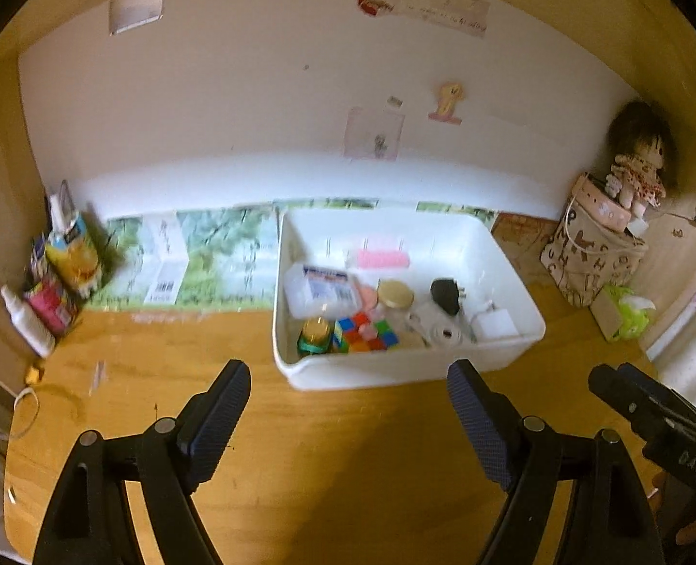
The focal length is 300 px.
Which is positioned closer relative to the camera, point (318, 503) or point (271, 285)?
point (318, 503)

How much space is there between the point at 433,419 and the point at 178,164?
45.6 centimetres

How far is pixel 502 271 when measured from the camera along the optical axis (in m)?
0.386

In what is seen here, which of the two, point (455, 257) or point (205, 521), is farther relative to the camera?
point (455, 257)

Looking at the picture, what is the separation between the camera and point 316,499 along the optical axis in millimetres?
232

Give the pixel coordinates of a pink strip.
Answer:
(384, 260)

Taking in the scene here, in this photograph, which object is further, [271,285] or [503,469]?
[271,285]

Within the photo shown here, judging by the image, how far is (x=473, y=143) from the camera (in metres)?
0.366

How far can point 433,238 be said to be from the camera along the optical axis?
475 mm

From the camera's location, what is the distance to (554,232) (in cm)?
49.6

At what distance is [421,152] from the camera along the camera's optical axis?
372 millimetres

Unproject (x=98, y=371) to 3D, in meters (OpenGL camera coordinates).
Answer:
(-0.338, -0.120, -0.283)

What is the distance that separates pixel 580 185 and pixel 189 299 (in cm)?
68.6

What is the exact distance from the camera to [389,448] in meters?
0.277

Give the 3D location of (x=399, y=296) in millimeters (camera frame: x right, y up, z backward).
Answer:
(72, -19, -413)

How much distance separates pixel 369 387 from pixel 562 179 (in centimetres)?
48.7

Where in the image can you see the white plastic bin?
(408, 372)

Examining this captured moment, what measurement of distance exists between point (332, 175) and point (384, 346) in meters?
0.234

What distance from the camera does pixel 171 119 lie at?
0.286 meters
